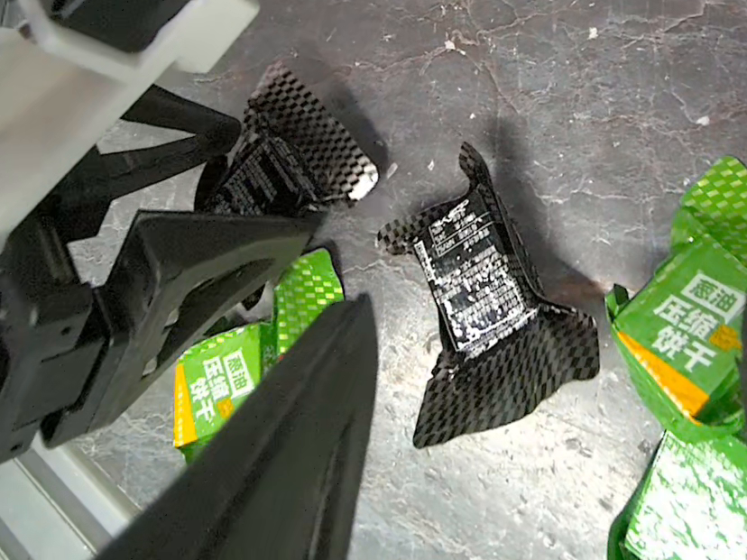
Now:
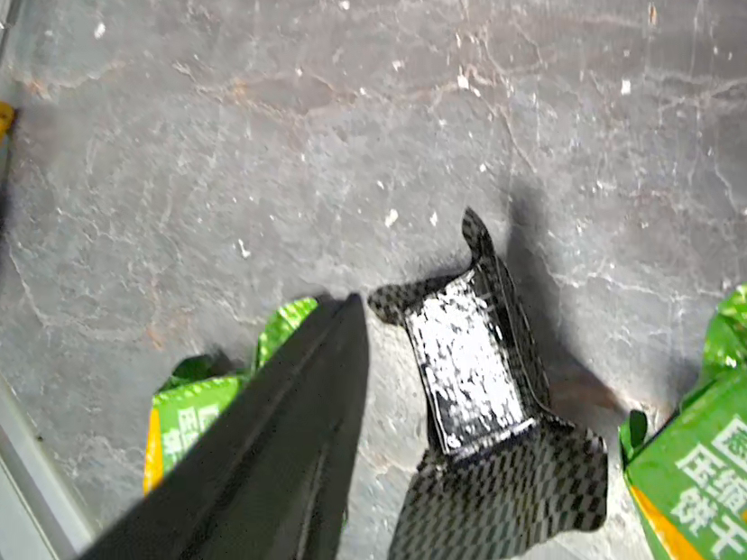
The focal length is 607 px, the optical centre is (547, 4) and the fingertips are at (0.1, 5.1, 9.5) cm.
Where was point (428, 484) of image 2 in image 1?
[442, 385]
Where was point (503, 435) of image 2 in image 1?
[506, 331]
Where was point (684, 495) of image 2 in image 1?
[661, 332]
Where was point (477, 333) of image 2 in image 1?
[479, 247]
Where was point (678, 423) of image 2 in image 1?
[653, 283]
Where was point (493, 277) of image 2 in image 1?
[489, 200]
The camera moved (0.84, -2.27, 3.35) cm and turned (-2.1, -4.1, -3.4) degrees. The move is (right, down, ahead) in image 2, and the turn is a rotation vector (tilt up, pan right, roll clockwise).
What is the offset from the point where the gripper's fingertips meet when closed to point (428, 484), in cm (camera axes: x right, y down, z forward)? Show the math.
Same point in image 1: (442, 385)
Lens distortion: small
Corrected for the turn = (442, 385) rotated by (2.1, 4.1, 3.4) degrees = (467, 345)
Parallax in y = 345 - 484 = -139 px
Pixels from centre = 345 - 4 = 341 px
Depth = (focal length * move down - pixels from centre * move ahead) / parallax = (607 * (-2.27) - 341 * 3.35) / (-139) = (-1377.89 - 1142.35) / (-139) = -2520.24 / (-139) = 18.1 cm
Right of the camera ≈ -3.6 cm
Down from the camera ≈ 13.4 cm
From the fingertips = (right, down, depth) - fingertips = (-3.6, 13.4, 18.1) - (0.1, 5.1, 9.5) = (-3.7, 8.3, 8.6) cm
Would the fingertips close on that exact spot? no
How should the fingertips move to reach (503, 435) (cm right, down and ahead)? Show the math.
Same point in image 1: (506, 331)
Lens distortion: small
Corrected for the turn = (506, 331) rotated by (2.1, 4.1, 3.4) degrees = (532, 300)
Parallax in y = 300 - 435 = -135 px
Pixels from centre = 300 - 4 = 296 px
Depth = (focal length * move down - pixels from centre * move ahead) / parallax = (607 * (-2.27) - 296 * 3.35) / (-135) = (-1377.89 - 991.6) / (-135) = -2369.49 / (-135) = 17.6 cm
Right of the camera ≈ -1.3 cm
Down from the camera ≈ 11.7 cm
From the fingertips = (right, down, depth) - fingertips = (-1.3, 11.7, 17.6) - (0.1, 5.1, 9.5) = (-1.4, 6.6, 8.1) cm
Would the fingertips close on that exact spot? no
